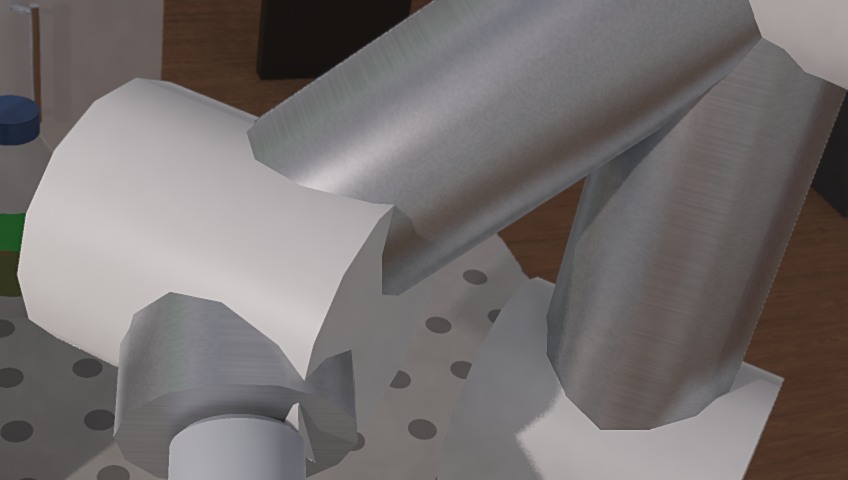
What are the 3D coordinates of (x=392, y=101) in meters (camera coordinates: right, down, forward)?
(-0.010, -0.045, 0.422)

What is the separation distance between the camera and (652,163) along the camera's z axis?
0.46 meters

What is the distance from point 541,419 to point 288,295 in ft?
0.48

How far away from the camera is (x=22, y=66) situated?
5.162 feet

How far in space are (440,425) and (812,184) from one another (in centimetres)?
210.4

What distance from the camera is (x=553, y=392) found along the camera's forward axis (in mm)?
512

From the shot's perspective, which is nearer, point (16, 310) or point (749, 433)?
point (749, 433)

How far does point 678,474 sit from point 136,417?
0.21 metres

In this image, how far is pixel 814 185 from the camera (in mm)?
2632

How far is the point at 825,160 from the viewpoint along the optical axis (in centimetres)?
259.3

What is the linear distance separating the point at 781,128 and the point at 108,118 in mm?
231

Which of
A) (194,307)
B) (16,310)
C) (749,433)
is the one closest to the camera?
(194,307)

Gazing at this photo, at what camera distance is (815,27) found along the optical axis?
1.324 ft

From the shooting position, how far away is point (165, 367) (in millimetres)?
406

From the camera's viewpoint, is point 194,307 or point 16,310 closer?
point 194,307

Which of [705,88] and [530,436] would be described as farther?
[530,436]

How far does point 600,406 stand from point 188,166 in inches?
7.34

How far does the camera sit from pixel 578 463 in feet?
1.66

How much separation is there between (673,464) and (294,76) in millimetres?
2260

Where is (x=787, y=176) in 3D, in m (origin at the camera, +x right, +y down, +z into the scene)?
(0.127, -0.022, 0.450)

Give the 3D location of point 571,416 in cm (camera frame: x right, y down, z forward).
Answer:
(5.8, 7.0, 50.9)

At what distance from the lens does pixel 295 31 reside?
2623 millimetres

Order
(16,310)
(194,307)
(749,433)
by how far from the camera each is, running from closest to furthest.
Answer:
(194,307), (749,433), (16,310)
